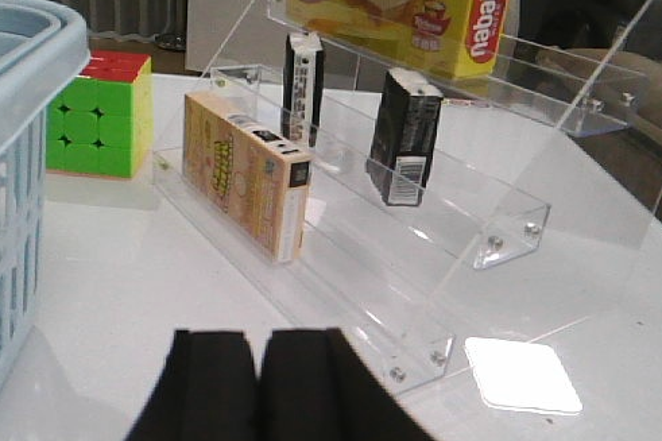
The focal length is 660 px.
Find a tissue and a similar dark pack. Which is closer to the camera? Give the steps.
Tissue: at (406, 138), depth ≈ 39.7 cm
Similar dark pack: at (304, 81), depth ≈ 47.6 cm
Compare the depths: 39.7 < 47.6
Closer to the camera: tissue
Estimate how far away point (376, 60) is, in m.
0.483
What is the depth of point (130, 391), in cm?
36.4
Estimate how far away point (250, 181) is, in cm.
48.8
